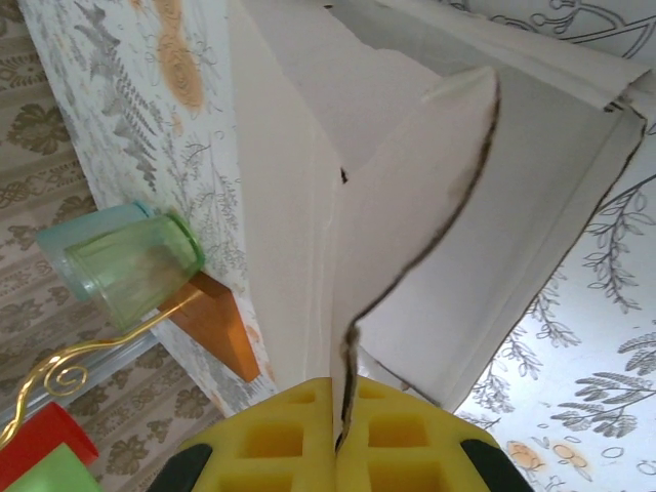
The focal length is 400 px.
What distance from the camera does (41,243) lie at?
0.354 metres

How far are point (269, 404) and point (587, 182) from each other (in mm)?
107

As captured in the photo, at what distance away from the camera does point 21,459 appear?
388mm

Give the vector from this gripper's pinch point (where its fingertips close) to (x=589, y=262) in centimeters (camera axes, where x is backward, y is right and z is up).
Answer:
(-3.8, 8.4, 3.0)

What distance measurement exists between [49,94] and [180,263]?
0.293 meters

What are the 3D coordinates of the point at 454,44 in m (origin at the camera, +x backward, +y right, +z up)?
(-0.121, 0.038, 0.061)

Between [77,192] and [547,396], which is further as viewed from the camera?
[77,192]

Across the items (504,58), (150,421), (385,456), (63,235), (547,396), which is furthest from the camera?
(150,421)

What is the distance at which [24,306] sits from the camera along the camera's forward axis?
1.994 ft

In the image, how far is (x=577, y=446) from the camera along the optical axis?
17.5 centimetres

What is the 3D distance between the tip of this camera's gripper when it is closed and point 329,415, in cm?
2.1

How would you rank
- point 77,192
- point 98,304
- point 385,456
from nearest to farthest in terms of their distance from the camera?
point 385,456 < point 98,304 < point 77,192

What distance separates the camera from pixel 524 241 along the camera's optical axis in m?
0.136

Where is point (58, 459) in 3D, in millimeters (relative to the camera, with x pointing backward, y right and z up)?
(-345, -237, -186)

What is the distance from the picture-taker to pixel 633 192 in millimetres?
112

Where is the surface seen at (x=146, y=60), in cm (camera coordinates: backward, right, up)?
(-26.5, -12.4, 12.4)

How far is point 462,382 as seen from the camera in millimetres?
199

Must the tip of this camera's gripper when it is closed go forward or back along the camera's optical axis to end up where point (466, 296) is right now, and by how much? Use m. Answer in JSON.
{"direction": "forward", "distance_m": 0.068}

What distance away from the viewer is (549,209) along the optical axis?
0.411 ft

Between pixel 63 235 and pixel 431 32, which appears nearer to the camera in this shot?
pixel 431 32

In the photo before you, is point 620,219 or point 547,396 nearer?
point 620,219

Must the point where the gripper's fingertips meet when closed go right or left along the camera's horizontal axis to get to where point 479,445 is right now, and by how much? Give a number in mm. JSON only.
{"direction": "right", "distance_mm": 22}

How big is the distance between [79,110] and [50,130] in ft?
0.355

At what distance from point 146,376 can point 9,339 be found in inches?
10.07

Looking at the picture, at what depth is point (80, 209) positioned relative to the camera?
0.579m

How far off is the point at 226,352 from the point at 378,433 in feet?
1.235
